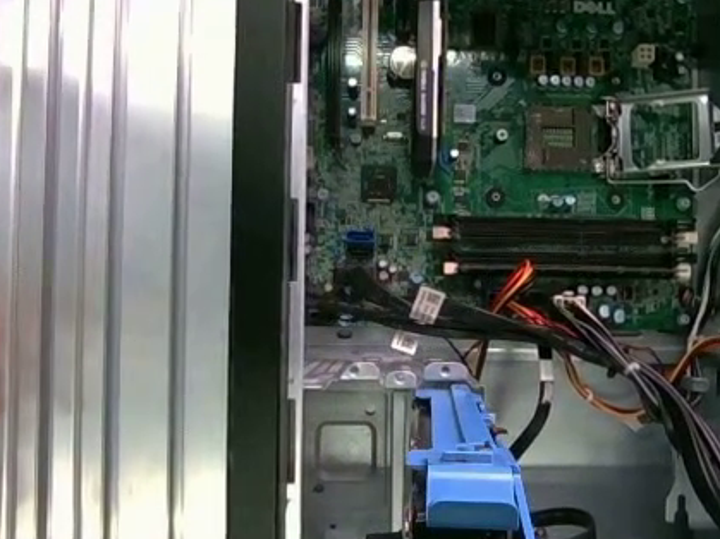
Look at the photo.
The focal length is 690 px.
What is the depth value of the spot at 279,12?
26.1cm
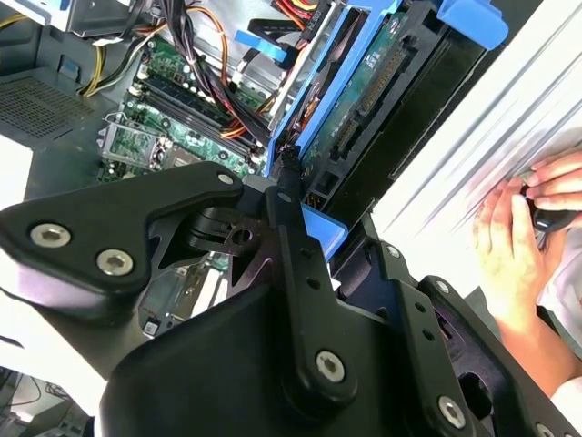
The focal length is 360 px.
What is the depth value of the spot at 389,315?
9.3cm
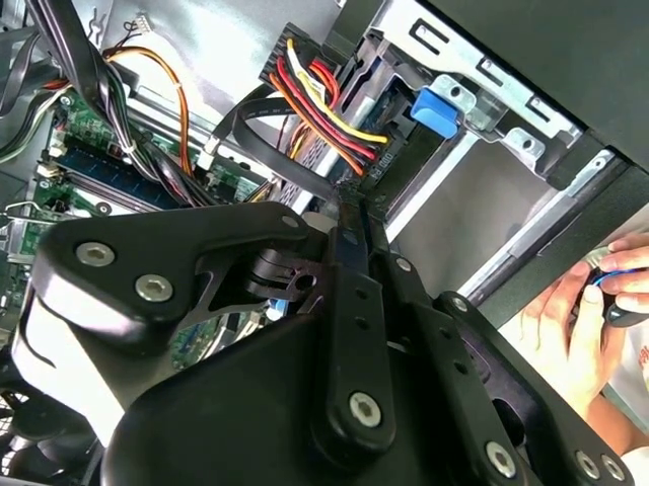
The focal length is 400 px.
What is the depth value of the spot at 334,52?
11.8cm
